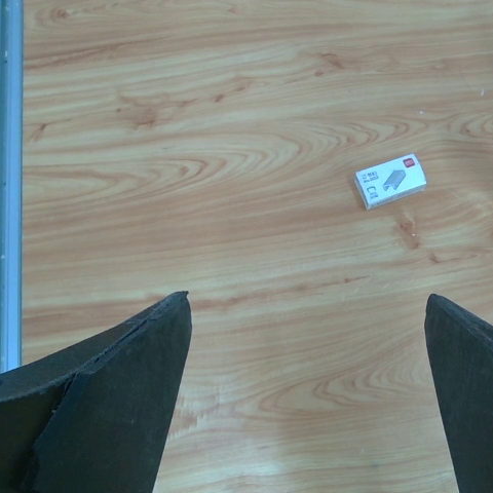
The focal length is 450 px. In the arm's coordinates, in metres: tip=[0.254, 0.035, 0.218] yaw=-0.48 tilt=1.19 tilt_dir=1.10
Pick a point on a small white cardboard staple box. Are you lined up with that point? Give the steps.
Small white cardboard staple box: at (391, 180)
Spot straight below the gripper: (309, 351)
Offset right in the image ≈ 0.067 m
Offset up in the image ≈ 0.140 m
Image right, in the arm's axes = (cos(yaw), sin(yaw)) = (cos(-0.48), sin(-0.48)) = (0.887, -0.462)
Image up, in the arm's axes = (-sin(yaw), cos(yaw)) = (0.462, 0.887)
Move = offset right * image right + offset up * image up = 0.067 * (0.887, -0.462) + 0.140 * (0.462, 0.887) = (0.124, 0.093) m
Target = tip + move = (0.254, 0.035) + (0.124, 0.093) = (0.378, 0.128) m
Distance to move = sqrt(0.124^2 + 0.093^2) = 0.155 m
Lined up (within 0.02 m)? 0.155 >= 0.02, so no
